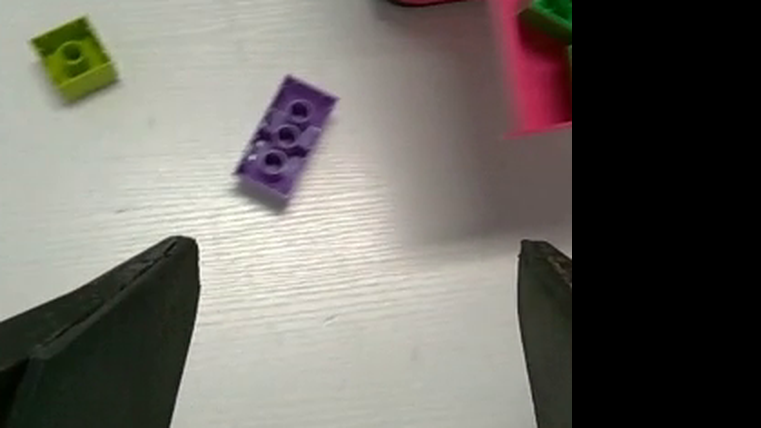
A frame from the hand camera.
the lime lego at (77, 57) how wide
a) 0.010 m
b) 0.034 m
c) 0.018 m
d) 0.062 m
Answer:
b
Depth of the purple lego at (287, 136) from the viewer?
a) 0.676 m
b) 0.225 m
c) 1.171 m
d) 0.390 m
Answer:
d
